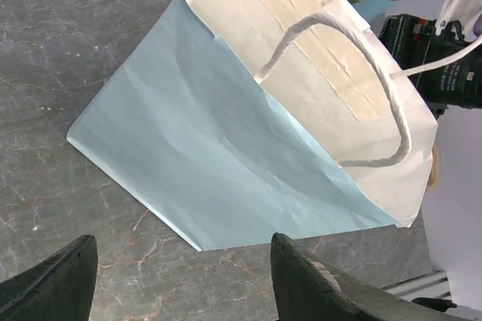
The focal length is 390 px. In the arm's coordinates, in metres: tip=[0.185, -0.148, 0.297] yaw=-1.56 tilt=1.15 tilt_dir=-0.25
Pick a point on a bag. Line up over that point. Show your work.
Bag: pixel (242, 126)
Where the gripper would land: (46, 262)
Offset right in the picture ≈ 0.078 m
Offset up in the picture ≈ 0.083 m
Picture right, in the arm's axes = (cos(yaw), sin(yaw)) = (cos(-1.56), sin(-1.56)) = (0.011, -1.000)
Picture up, in the arm's axes = (-sin(yaw), cos(yaw)) = (1.000, 0.011)
Move = offset right × picture right + offset up × picture up = 0.078 × (0.011, -1.000) + 0.083 × (1.000, 0.011) = (0.084, -0.077) m
Goal = tip + move = (0.185, -0.148) + (0.084, -0.077) = (0.269, -0.225) m
Length of the move = √(0.084² + (-0.077)²) = 0.114 m
Lined up already (within 0.02 m)? 0.114 ≥ 0.02, so no
